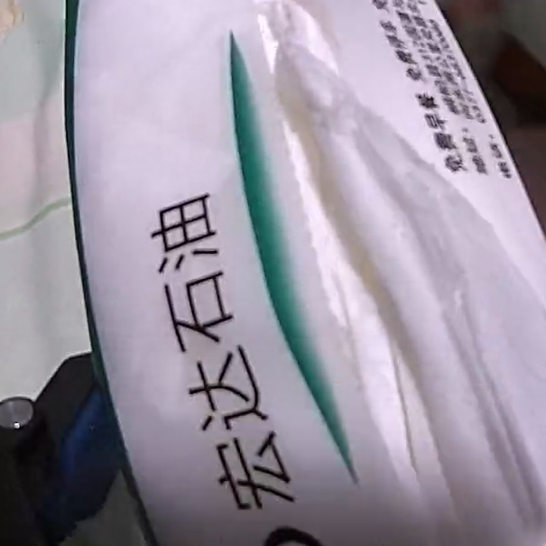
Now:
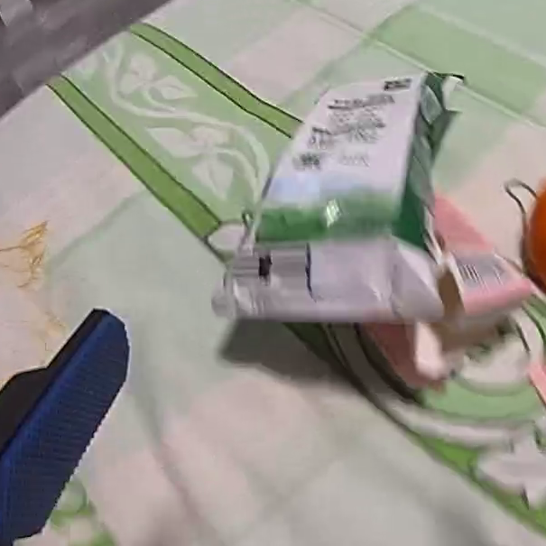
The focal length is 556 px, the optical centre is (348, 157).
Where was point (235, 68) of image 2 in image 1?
out of view
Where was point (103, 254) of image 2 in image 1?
out of view
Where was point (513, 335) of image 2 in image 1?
hidden
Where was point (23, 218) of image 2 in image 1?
out of view
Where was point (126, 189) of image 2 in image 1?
out of view
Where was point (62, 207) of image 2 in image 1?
out of view
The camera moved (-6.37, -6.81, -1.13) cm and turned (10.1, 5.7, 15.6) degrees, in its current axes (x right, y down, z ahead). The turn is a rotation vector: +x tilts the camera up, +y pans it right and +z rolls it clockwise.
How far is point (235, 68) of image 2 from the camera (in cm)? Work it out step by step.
Match in image 1: out of view, so can't triangulate
Depth ~ 37.0 cm
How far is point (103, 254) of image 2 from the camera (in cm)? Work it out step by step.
Match in image 1: out of view, so can't triangulate
Depth ~ 27.2 cm
